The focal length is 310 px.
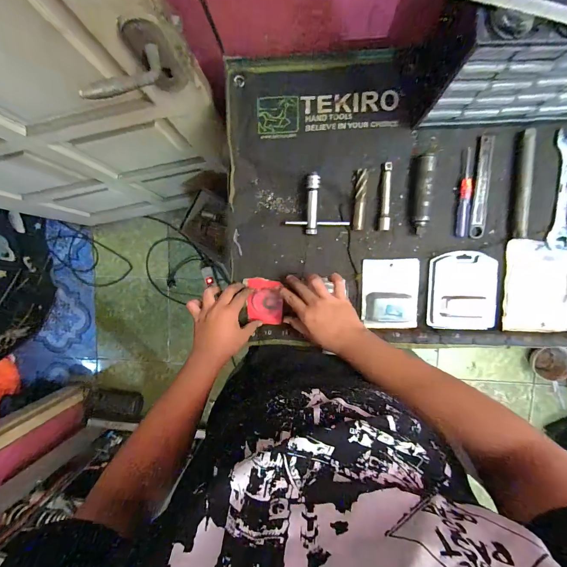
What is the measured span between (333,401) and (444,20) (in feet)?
1.89

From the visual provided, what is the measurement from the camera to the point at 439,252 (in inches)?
23.37

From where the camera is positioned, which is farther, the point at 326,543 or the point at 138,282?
the point at 138,282

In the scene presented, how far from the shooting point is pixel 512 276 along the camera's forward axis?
578 mm

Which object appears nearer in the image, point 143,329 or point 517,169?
point 517,169

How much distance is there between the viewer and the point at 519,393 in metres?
1.31

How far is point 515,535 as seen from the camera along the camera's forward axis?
20.0cm

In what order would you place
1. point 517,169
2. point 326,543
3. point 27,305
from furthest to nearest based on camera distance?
point 27,305 → point 517,169 → point 326,543

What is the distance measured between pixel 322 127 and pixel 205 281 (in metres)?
0.89

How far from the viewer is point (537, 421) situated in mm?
1302

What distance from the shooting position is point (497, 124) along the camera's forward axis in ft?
1.88

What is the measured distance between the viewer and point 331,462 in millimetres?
264

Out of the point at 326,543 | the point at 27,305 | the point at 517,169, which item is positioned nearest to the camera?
the point at 326,543

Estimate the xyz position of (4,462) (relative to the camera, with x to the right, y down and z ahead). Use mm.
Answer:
(-944, 607, 971)

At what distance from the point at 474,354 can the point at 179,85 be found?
4.619ft

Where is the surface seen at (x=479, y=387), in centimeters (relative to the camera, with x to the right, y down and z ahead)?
(82.5, 44.4, 133.0)

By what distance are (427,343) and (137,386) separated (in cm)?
132.1

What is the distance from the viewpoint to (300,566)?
0.616 ft

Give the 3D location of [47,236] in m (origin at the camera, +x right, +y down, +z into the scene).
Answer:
(-1.043, -0.200, 1.349)

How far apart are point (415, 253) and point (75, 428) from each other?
147.1cm

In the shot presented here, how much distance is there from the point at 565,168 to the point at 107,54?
74.6 centimetres

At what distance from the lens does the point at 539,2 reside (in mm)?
363
